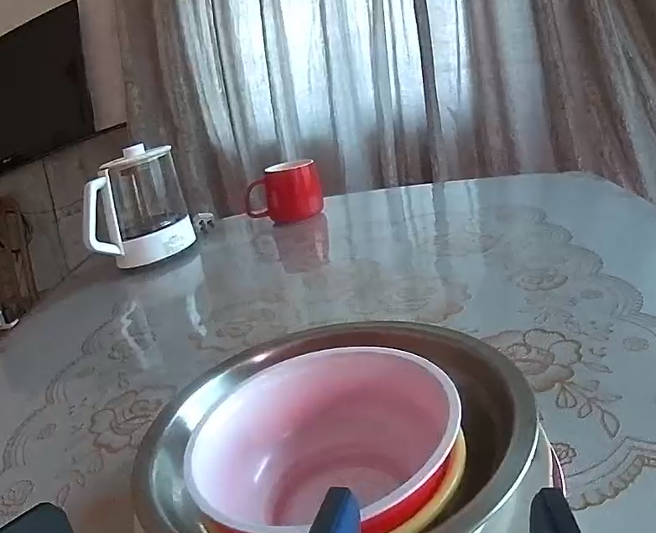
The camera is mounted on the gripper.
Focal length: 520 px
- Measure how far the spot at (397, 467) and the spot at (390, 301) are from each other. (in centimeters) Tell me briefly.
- Going straight from the spot at (397, 467) to the spot at (390, 301) covers 25.7 centimeters.
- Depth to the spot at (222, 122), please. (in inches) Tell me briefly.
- In camera coordinates, the spot at (222, 122) has a depth of 74.6 inches.
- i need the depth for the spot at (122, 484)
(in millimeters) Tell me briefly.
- Measured from the camera, the spot at (122, 484) is 298 millimeters away.
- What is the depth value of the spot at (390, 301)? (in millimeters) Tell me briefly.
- The spot at (390, 301) appears at a camera distance of 472 millimeters.
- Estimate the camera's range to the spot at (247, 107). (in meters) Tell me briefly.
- The spot at (247, 107) lies at roughly 1.866 meters from the camera.
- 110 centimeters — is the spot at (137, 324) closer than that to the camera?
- yes
